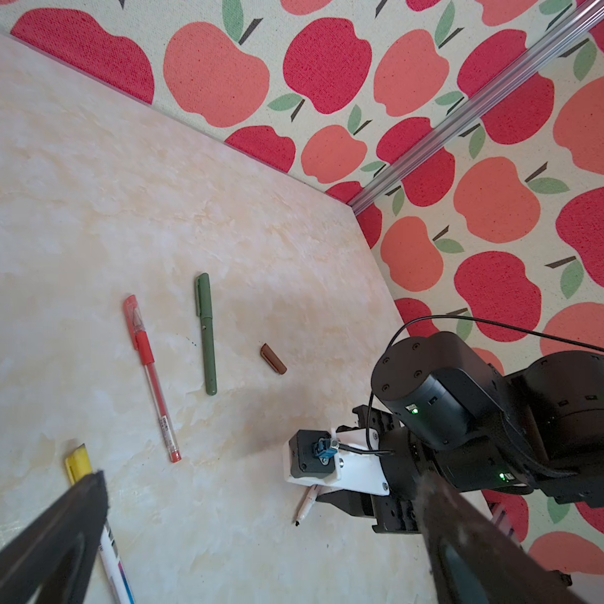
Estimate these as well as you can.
* **fingertips → the dark green pen located at (203, 284):** 32.0 centimetres
* **TCP lateral offset to the red pen located at (132, 311):** Left: 12.5 centimetres
* **forward gap from fingertips along the tool axis to the red pen located at (132, 311):** 22.3 centimetres
